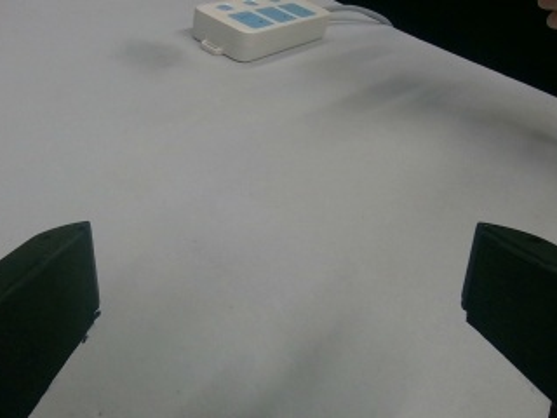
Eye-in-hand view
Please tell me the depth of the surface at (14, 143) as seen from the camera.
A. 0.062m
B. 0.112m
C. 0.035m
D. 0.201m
D
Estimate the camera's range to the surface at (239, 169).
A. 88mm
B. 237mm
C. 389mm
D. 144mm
B
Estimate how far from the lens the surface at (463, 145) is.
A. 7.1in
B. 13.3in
B
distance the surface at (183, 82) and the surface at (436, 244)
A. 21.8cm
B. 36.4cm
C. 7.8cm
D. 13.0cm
A
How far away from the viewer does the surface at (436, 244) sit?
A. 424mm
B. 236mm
B
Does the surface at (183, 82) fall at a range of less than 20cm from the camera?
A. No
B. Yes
A
